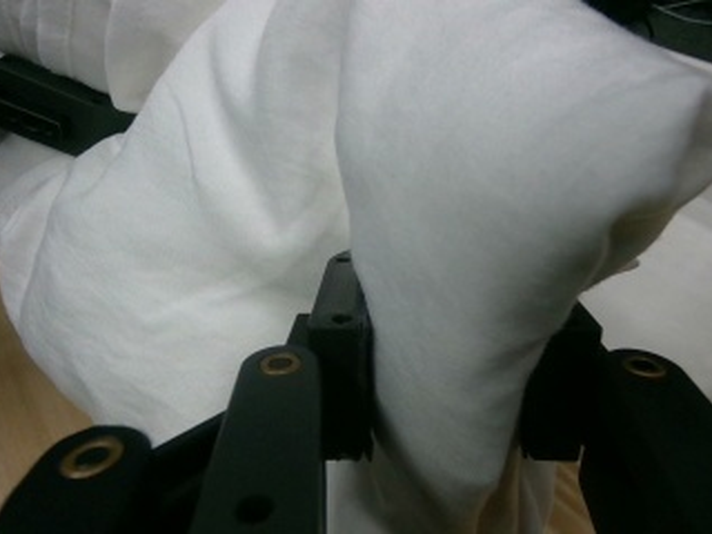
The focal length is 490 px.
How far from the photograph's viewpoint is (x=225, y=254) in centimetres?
11.3

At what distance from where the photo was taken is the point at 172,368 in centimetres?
11.1

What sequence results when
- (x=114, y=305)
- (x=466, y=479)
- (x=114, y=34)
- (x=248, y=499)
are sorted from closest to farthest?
(x=248, y=499) < (x=466, y=479) < (x=114, y=305) < (x=114, y=34)

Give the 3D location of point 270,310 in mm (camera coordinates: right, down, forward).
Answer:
(-19, 10, 111)

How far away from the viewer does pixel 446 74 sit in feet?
0.211

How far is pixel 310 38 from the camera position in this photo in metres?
0.095

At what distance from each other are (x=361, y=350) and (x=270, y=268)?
0.039m

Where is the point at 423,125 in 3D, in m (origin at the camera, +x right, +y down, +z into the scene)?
(0.009, -0.020, 0.067)

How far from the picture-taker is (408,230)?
0.071m

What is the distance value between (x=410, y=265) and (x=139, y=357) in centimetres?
7.5

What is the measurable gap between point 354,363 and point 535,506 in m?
0.048

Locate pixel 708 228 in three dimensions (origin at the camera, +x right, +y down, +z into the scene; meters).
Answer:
(0.225, -0.025, 0.294)

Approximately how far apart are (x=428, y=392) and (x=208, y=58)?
0.095m

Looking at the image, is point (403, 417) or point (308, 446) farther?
point (403, 417)

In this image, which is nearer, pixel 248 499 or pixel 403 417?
pixel 248 499

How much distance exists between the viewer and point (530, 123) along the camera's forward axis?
0.179 ft

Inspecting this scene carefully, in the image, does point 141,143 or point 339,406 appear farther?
point 141,143

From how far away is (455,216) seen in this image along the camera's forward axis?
63mm

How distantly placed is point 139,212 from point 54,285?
3.3 centimetres

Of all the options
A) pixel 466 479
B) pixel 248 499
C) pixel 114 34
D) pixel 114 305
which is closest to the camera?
pixel 248 499

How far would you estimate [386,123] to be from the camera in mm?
73

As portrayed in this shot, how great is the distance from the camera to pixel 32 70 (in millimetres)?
152

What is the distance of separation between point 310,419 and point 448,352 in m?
0.022
